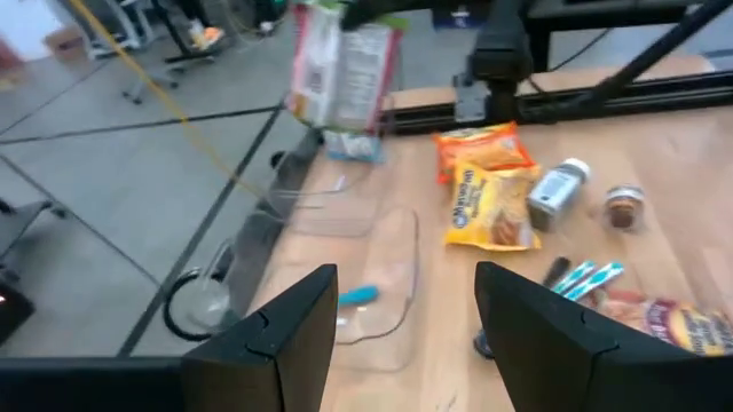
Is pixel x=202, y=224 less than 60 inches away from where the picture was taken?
no
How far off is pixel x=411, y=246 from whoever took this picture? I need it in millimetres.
528 millimetres
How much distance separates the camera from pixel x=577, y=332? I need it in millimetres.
64 millimetres
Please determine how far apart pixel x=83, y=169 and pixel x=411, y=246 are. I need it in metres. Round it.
3.37 metres
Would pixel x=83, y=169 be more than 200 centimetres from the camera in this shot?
yes
